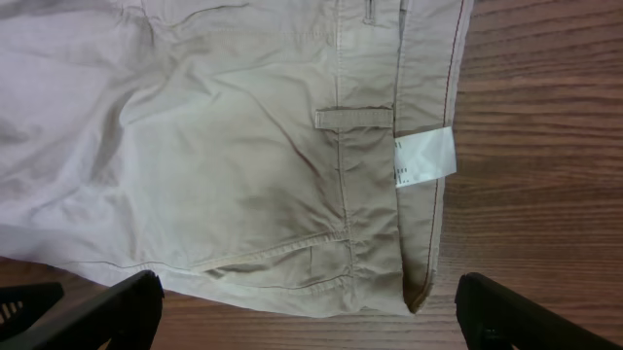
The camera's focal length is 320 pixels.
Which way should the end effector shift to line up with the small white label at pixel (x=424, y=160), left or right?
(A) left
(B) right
B
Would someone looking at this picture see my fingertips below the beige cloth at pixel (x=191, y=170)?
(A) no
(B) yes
B
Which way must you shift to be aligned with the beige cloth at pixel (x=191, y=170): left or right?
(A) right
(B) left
B
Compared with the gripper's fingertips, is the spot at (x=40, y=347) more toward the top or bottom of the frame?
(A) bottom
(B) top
A
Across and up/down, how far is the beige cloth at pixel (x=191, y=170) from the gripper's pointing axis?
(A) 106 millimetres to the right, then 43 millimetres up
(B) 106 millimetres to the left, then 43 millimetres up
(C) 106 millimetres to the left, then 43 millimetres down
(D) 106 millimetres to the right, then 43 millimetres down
C
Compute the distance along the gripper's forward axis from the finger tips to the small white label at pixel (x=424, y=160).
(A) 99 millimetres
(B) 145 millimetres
B
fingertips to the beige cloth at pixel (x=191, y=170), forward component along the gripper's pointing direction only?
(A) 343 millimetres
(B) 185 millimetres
B
